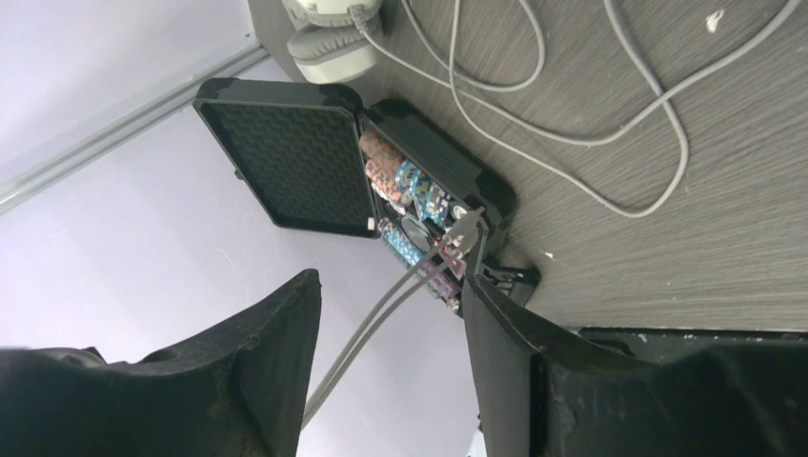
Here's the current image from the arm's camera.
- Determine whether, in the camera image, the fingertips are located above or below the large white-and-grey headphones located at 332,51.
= below
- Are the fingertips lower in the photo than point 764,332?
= no
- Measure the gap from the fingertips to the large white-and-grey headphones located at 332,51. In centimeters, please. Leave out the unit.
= 27.7
